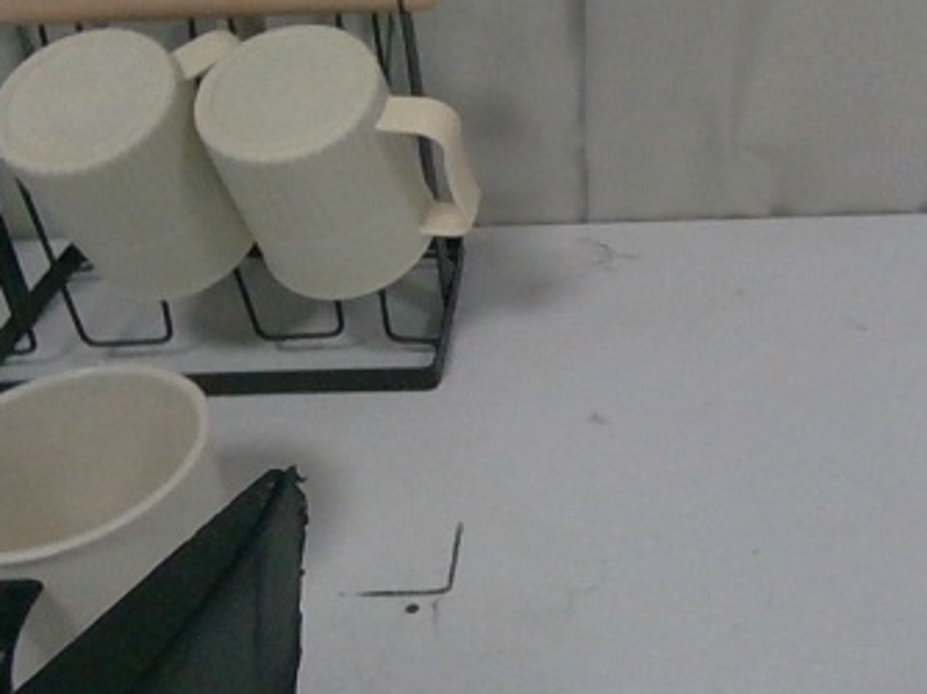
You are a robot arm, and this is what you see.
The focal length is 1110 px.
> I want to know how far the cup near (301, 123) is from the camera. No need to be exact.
43 centimeters
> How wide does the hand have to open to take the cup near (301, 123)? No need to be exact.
9 centimeters
